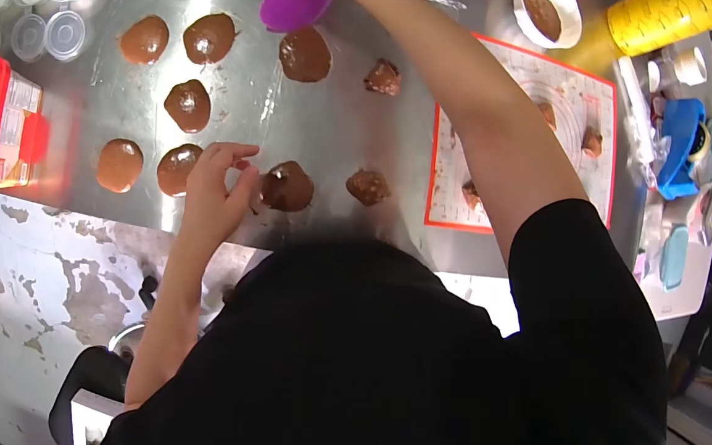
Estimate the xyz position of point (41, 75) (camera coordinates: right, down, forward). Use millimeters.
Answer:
(-500, -231, 420)

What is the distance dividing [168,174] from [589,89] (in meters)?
0.73

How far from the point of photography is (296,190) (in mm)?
488

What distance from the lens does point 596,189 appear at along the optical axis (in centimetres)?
59.9

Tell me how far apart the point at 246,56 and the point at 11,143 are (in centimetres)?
36.8

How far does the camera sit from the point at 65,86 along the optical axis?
0.42 meters

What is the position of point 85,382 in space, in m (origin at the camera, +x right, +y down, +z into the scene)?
(-0.590, 0.395, 0.648)

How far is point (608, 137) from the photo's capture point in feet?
1.99

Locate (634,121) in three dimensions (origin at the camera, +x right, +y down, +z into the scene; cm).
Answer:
(59.2, -17.9, 60.6)

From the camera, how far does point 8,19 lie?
0.41m

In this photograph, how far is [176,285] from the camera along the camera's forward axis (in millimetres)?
336

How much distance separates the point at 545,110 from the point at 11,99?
0.79 metres

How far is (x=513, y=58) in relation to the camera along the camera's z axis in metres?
0.55

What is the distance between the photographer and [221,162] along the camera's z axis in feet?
1.16

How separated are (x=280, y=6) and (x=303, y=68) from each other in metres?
0.09

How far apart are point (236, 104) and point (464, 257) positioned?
0.40m

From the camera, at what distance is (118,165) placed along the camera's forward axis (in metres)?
0.44
